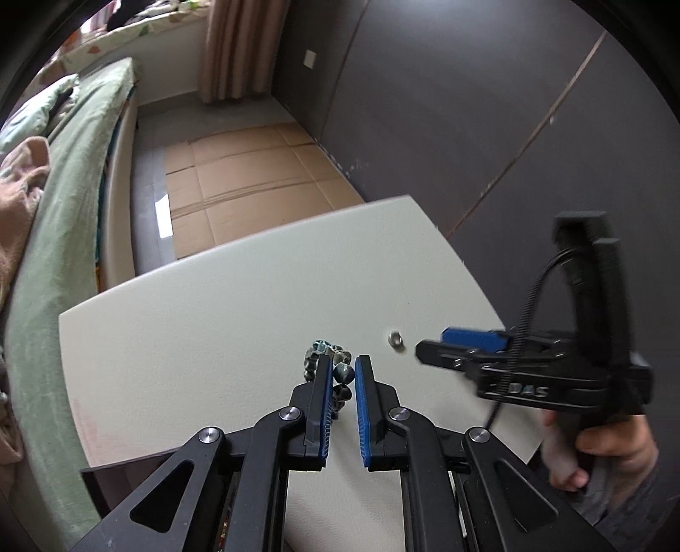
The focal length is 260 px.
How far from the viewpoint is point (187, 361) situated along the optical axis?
17.3cm

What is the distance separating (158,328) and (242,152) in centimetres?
102.4

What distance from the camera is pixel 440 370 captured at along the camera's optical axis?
227 mm

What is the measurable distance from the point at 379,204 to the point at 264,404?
252mm

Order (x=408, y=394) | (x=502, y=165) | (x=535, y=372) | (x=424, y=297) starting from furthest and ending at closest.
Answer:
(x=502, y=165) → (x=424, y=297) → (x=408, y=394) → (x=535, y=372)

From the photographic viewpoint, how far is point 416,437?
2.44 inches

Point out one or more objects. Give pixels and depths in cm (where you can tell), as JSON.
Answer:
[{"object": "blue-grey beaded bracelet", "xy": [338, 364]}, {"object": "white table", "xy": [238, 306], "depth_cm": 20.5}, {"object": "small silver ring", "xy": [396, 339]}, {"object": "dark wall", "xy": [488, 106], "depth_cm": 41.9}]

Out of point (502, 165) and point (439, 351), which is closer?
point (439, 351)

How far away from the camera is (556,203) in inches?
15.44

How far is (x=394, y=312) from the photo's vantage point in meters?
0.241

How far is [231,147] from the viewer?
3.058 feet

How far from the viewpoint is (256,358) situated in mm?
191

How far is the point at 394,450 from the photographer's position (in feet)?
0.205

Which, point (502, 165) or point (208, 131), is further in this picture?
point (208, 131)

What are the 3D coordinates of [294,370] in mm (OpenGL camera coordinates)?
(-37, -59, -195)

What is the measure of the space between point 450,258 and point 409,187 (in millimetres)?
547

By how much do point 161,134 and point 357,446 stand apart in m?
1.470

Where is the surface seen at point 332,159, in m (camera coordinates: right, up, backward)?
(-0.042, 0.589, -1.029)
